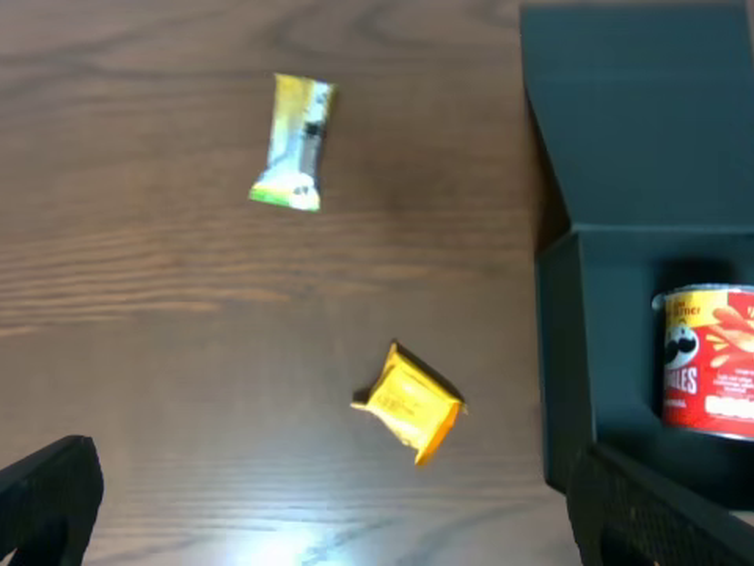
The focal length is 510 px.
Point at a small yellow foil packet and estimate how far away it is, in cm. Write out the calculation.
Pixel: (412, 403)
Edges: (380, 378), (445, 436)
Span in the image = sqrt((445 - 380)^2 + (436 - 378)^2) = 87 px
Physical span: about 6.4 cm
Depth = focal length * physical span / span in the image = 510 * 6.4 / 87 = 37.5 cm
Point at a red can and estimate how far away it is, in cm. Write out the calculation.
Pixel: (723, 316)
Edges: (717, 434), (718, 284)
Span in the image = sqrt((718 - 717)^2 + (434 - 284)^2) = 150 px
Physical span: about 10.0 cm
Depth = focal length * physical span / span in the image = 510 * 10.0 / 150 = 34.0 cm
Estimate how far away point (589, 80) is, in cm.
44.6
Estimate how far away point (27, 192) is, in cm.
46.5
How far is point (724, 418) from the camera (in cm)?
33.0
